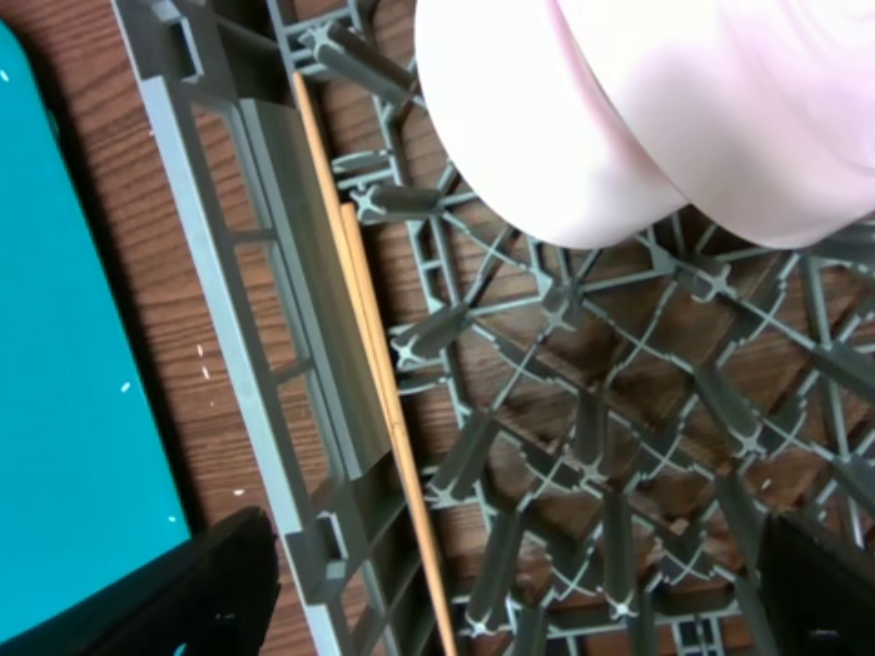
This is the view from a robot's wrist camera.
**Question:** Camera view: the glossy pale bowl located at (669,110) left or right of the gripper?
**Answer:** right

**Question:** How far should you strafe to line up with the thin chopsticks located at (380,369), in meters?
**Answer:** 0.06 m left

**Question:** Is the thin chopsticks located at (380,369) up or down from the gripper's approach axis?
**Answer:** down

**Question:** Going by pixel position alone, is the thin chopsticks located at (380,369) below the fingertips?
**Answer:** no

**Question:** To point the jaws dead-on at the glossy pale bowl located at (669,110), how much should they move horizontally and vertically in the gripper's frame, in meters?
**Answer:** 0.03 m right / 0.06 m up

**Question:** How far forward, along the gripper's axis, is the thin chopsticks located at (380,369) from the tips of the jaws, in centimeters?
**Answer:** about 17 cm

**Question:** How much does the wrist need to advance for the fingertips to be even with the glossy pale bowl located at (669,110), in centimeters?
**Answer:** about 6 cm

